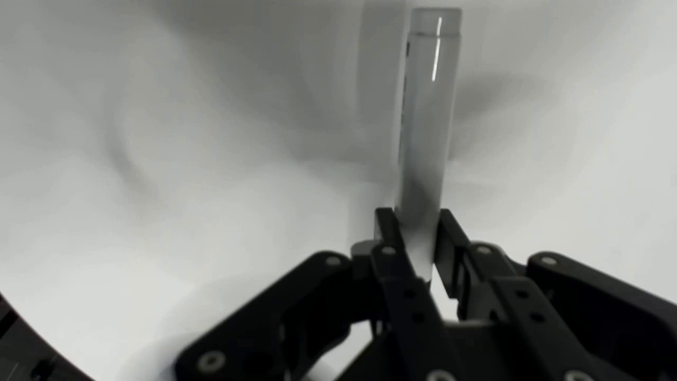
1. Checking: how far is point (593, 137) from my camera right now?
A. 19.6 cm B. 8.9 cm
A. 19.6 cm
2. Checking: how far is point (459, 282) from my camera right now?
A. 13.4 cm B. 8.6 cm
A. 13.4 cm
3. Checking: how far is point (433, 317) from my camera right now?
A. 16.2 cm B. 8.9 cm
B. 8.9 cm
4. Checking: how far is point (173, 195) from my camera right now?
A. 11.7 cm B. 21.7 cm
B. 21.7 cm
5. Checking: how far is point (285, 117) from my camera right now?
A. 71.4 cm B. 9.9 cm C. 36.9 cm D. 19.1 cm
D. 19.1 cm
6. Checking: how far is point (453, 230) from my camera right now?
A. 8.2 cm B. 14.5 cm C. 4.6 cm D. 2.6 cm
B. 14.5 cm
